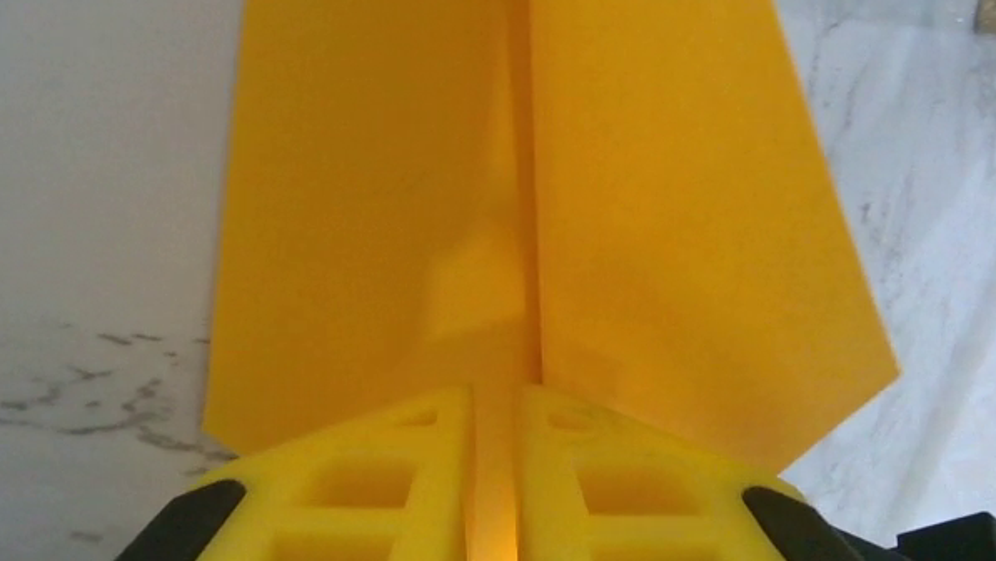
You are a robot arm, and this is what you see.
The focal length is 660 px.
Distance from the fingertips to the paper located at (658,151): 5 cm.
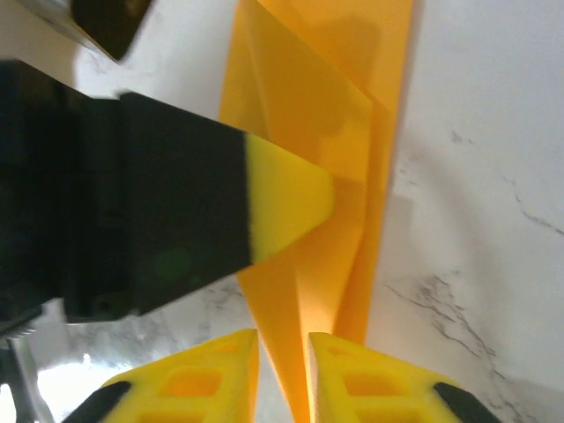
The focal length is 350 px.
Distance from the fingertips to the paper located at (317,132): 8 cm.
